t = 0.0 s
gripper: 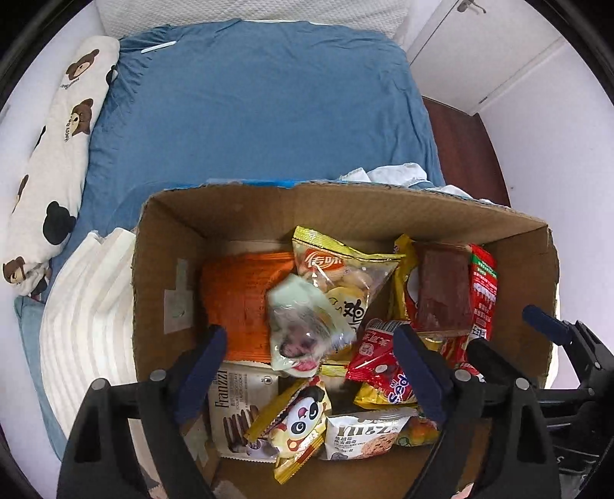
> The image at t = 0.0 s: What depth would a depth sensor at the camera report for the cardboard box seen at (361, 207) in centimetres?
13.5
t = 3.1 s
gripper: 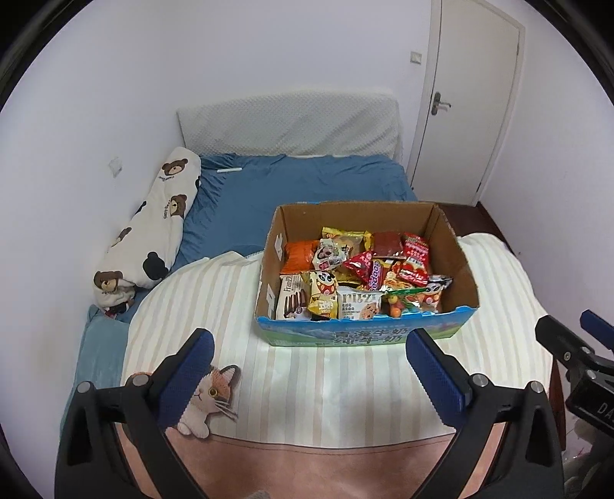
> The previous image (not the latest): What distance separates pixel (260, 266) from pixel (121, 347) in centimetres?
16.8
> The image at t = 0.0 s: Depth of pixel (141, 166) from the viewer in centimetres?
51.6
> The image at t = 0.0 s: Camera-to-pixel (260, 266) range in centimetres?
17.3
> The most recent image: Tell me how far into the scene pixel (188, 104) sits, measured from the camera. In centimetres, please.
119.7
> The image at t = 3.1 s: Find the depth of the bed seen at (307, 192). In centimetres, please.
122.7
